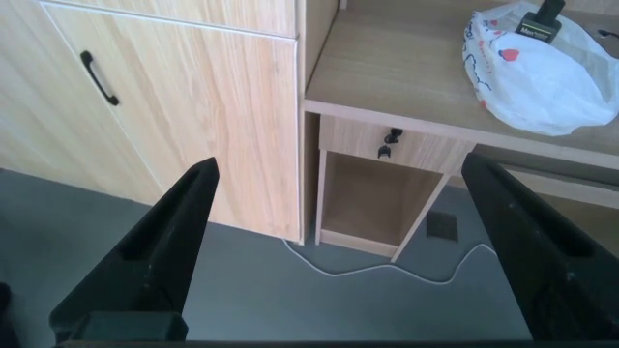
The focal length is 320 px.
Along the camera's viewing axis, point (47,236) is one hundred eleven centimetres out.
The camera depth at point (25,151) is ninety-seven centimetres.
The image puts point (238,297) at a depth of one hundred centimetres.
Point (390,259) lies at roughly one hundred seven centimetres from the camera.
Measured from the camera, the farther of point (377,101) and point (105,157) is point (105,157).
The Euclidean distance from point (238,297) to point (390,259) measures fifty-one centimetres.
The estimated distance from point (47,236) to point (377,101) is one hundred twenty-two centimetres.
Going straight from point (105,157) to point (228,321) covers fifty-nine centimetres.
